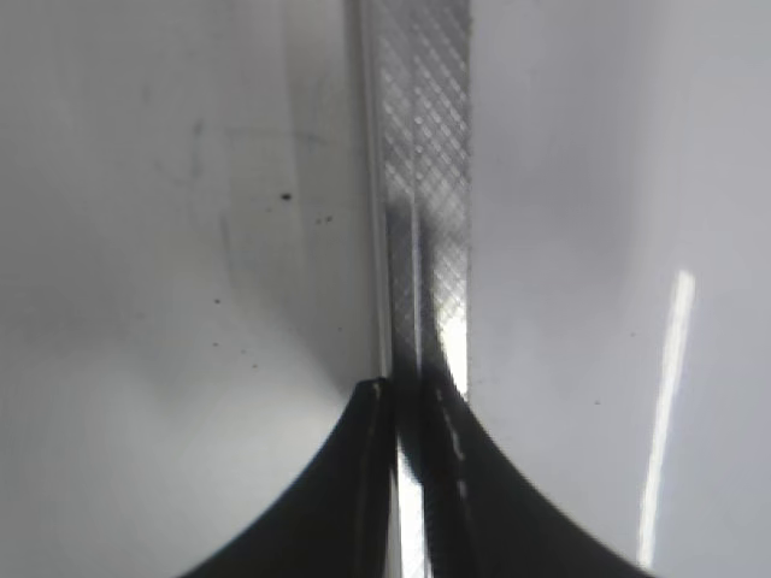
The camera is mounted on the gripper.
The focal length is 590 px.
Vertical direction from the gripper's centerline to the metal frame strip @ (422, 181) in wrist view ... up
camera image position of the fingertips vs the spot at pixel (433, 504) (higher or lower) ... higher
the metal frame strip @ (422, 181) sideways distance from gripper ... 4 mm right
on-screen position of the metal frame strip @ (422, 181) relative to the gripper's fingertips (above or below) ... above
